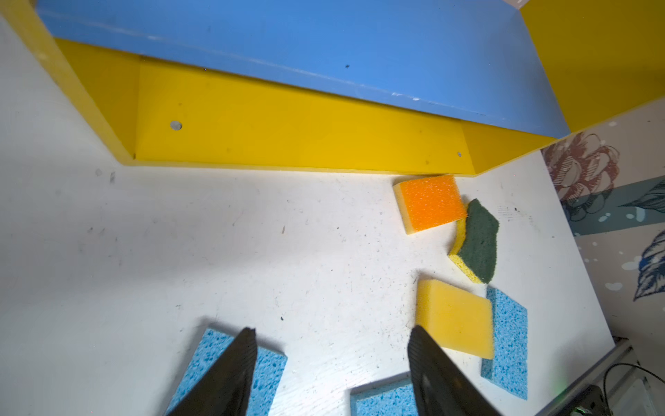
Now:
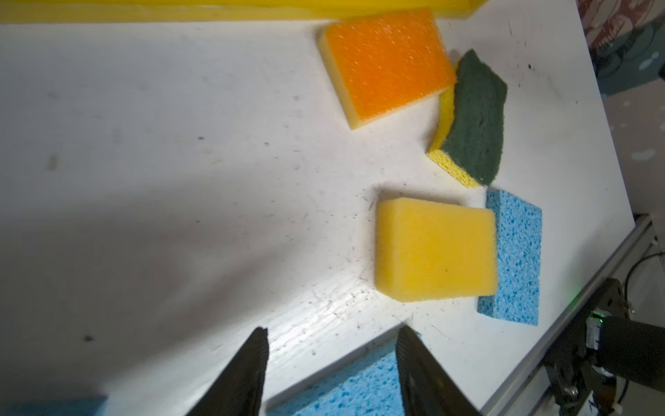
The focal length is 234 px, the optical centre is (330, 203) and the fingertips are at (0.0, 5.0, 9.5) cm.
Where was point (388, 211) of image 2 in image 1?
[425, 286]
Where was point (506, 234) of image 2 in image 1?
[500, 321]
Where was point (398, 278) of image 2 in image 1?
[430, 329]
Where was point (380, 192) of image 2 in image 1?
[420, 274]
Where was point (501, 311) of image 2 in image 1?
[497, 378]
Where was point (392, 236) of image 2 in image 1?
[428, 301]
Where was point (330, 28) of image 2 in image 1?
[402, 182]
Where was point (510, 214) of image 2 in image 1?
[503, 307]
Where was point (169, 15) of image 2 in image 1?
[334, 170]
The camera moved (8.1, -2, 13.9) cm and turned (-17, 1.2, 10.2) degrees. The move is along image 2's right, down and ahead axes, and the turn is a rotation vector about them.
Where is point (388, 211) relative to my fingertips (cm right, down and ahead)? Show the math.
In image 1: (425, 286)
Lens distortion: small
With the camera's turn undone = (425, 286) rotated by (17, -1.2, -10.2) degrees = (422, 197)
Parallax in x = 422 − 388 = 34 px
Pixels from centre = 422 − 330 = 92 px
Depth = (focal length × move right − pixels from centre × move ahead) ÷ parallax = (234 × 8.1 − 92 × 13.9) ÷ 34 = (1895.4 − 1278.8) ÷ 34 = 616.6 ÷ 34 = 18.1 cm
Right of the camera = (x − centre x) × depth ÷ focal length = (388 − 330) × 18.1 ÷ 234 = 4.5 cm
Down from the camera = (y − centre y) × depth ÷ focal length = (211 − 203) × 18.1 ÷ 234 = 0.6 cm
From the fingertips = (right, down, depth) − fingertips = (4.5, 0.6, 18.1) − (0.0, 5.0, 9.5) = (4.5, -4.4, 8.6) cm
Between the fingers? no
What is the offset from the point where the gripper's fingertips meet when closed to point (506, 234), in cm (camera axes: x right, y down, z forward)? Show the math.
In image 1: (500, 321)
Lens distortion: small, but non-square pixels can throw off triangulation
Estimated depth ≈ 23.6 cm
Right of the camera = (x − centre x) × depth ÷ focal length = (506 − 330) × 23.6 ÷ 234 = 17.8 cm
Down from the camera = (y − centre y) × depth ÷ focal length = (234 − 203) × 23.6 ÷ 234 = 3.1 cm
From the fingertips = (right, down, depth) − fingertips = (17.8, 3.1, 23.6) − (0.0, 5.0, 9.5) = (17.8, -1.9, 14.1) cm
Between the fingers? no
